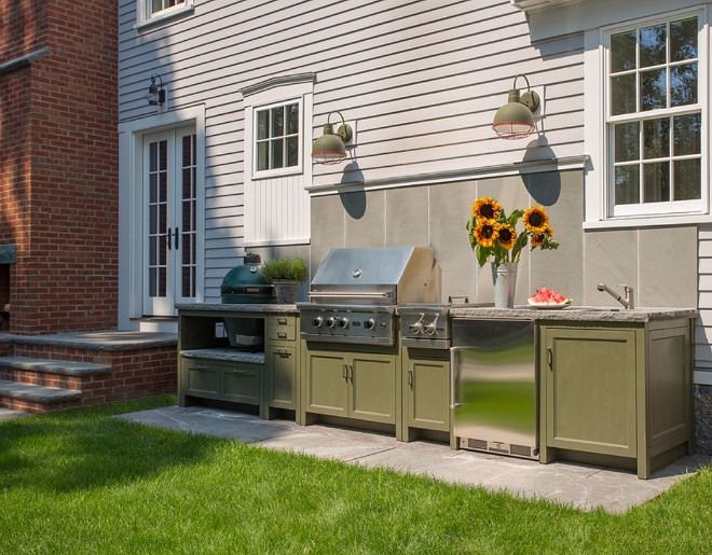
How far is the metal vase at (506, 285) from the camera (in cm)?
496.1
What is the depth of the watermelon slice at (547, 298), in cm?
470.3
